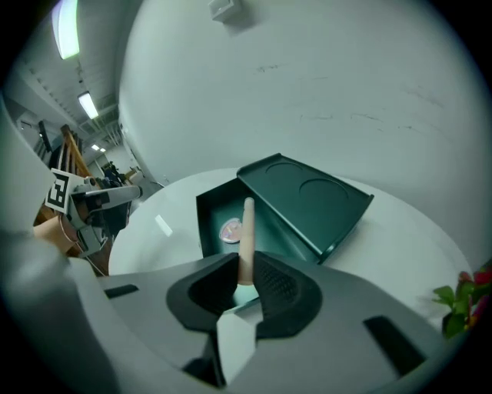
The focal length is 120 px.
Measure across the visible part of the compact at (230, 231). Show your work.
Physical span ~ 5.2 cm
Opposite edges: (230, 218), (230, 243)
Span in the image = 243 - 218 = 25 px
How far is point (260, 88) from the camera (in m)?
0.267
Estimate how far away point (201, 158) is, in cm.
67.2
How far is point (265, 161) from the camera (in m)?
0.285
